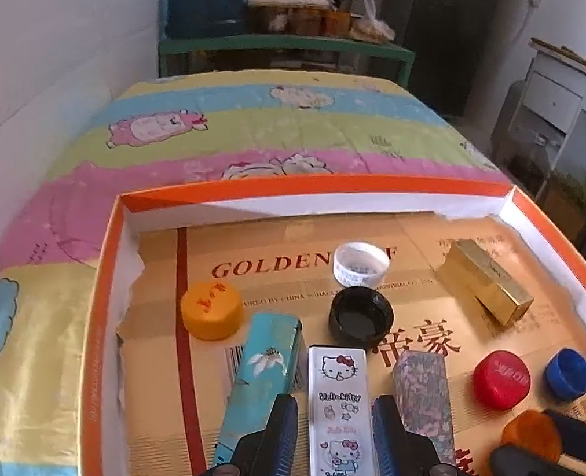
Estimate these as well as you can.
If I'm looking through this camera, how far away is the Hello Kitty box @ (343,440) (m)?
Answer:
Roughly 0.114 metres
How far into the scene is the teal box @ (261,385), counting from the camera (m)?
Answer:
Roughly 0.129 metres
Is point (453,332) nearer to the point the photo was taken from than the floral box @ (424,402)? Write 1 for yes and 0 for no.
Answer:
0
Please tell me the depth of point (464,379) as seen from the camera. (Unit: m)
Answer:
Roughly 0.149 metres
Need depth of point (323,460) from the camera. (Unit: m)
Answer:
Roughly 0.108 metres
